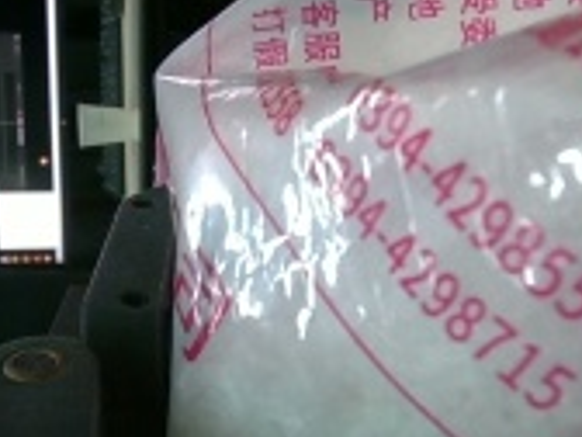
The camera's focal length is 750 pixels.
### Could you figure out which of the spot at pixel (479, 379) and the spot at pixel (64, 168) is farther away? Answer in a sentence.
Seen from the camera, of the spot at pixel (479, 379) and the spot at pixel (64, 168) the further one is the spot at pixel (64, 168).

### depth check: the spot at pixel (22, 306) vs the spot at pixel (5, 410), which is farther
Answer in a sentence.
For the spot at pixel (22, 306) versus the spot at pixel (5, 410), the deeper object is the spot at pixel (22, 306).

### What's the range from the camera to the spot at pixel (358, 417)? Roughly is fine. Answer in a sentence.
Seen from the camera, the spot at pixel (358, 417) lies at a depth of 0.07 m.

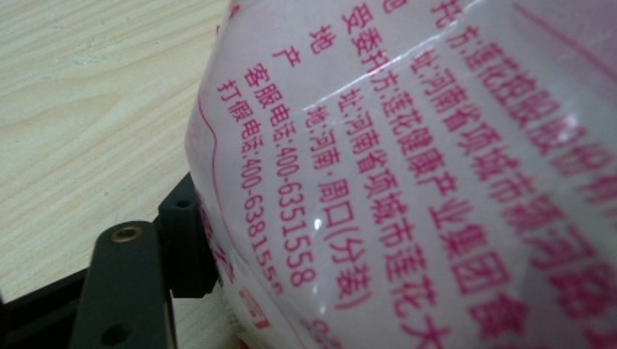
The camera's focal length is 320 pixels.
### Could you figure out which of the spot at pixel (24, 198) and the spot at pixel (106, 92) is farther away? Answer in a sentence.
Seen from the camera, of the spot at pixel (24, 198) and the spot at pixel (106, 92) the further one is the spot at pixel (106, 92).

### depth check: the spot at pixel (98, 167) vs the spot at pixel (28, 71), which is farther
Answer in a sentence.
For the spot at pixel (98, 167) versus the spot at pixel (28, 71), the deeper object is the spot at pixel (28, 71).

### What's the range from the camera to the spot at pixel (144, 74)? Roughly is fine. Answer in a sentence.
Seen from the camera, the spot at pixel (144, 74) lies at a depth of 0.14 m.

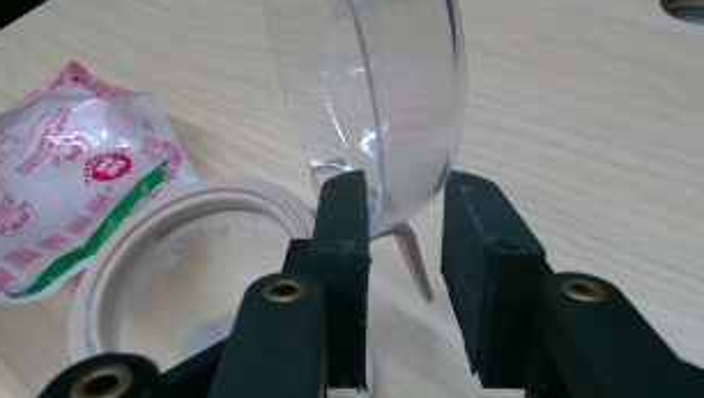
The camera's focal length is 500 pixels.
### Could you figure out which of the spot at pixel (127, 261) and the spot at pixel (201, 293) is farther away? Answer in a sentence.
Seen from the camera, of the spot at pixel (127, 261) and the spot at pixel (201, 293) the further one is the spot at pixel (201, 293).

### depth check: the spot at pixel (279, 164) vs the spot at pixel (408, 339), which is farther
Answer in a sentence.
For the spot at pixel (279, 164) versus the spot at pixel (408, 339), the deeper object is the spot at pixel (279, 164).

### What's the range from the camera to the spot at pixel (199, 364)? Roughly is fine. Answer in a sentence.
Seen from the camera, the spot at pixel (199, 364) lies at a depth of 0.07 m.

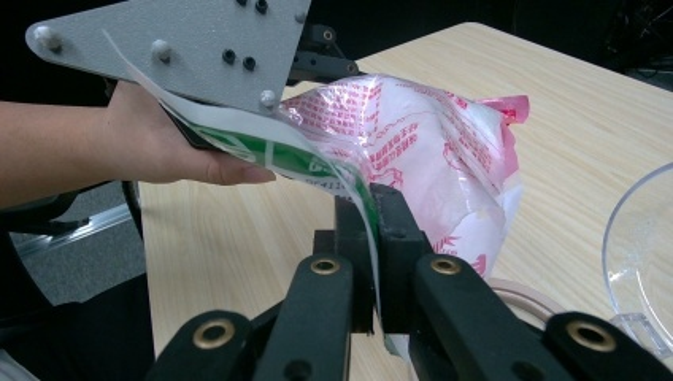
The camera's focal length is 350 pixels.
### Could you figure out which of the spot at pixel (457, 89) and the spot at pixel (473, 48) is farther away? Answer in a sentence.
Seen from the camera, of the spot at pixel (457, 89) and the spot at pixel (473, 48) the further one is the spot at pixel (473, 48).

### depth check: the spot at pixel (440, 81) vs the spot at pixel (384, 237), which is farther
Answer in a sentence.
For the spot at pixel (440, 81) versus the spot at pixel (384, 237), the deeper object is the spot at pixel (440, 81).

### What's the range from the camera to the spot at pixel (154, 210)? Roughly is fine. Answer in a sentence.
Seen from the camera, the spot at pixel (154, 210) lies at a depth of 0.38 m.

